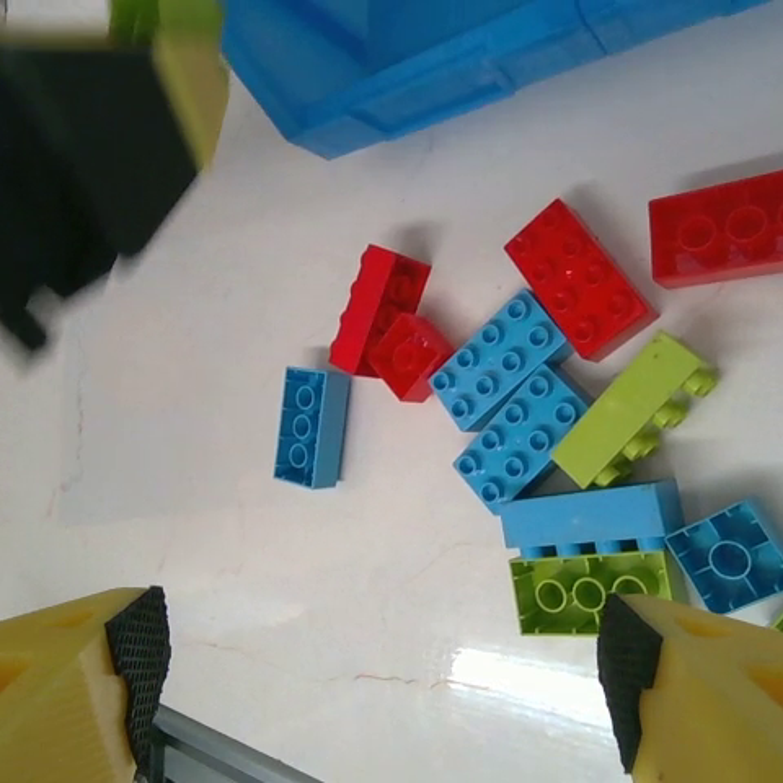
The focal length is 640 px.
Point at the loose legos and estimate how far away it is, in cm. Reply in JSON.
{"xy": [542, 408], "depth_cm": 26.9}
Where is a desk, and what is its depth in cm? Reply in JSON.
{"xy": [265, 588], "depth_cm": 39.3}
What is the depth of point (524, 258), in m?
0.278
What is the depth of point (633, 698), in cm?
8.3
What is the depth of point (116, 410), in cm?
50.8
